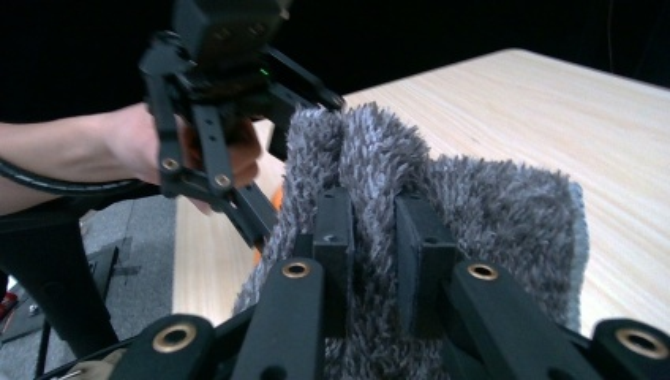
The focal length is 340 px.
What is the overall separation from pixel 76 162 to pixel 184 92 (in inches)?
5.99

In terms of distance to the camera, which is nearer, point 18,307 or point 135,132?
point 135,132

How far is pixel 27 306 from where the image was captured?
1.18 metres

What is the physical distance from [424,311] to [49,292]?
48.8 centimetres

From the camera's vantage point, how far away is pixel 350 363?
0.276 ft

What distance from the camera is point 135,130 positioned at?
0.743 ft

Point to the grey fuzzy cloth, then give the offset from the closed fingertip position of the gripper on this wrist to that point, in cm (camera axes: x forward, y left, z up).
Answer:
(489, 197), offset (-1.4, -3.5, 0.5)

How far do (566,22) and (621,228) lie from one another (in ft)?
4.33

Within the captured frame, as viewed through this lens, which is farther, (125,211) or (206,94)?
(125,211)

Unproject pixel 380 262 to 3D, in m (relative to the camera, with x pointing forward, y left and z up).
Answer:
(0.085, -0.011, -0.018)

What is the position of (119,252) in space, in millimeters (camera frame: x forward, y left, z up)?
(1356, 856, -248)

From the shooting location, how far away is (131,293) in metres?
1.18

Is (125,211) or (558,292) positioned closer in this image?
(558,292)

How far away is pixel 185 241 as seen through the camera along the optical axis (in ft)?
1.10

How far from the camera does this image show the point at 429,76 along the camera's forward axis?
575mm

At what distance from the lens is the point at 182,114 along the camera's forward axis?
174 millimetres

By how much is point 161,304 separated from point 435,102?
42.28 inches

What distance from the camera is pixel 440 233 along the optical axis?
2.87 inches
